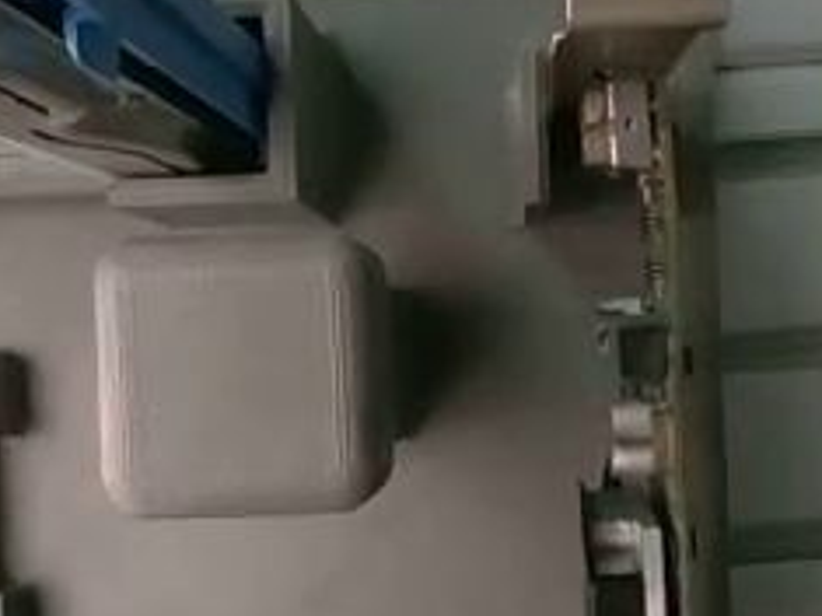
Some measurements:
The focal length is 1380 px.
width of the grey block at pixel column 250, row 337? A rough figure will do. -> 3 cm.
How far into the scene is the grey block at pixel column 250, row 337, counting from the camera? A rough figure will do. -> 14 cm.
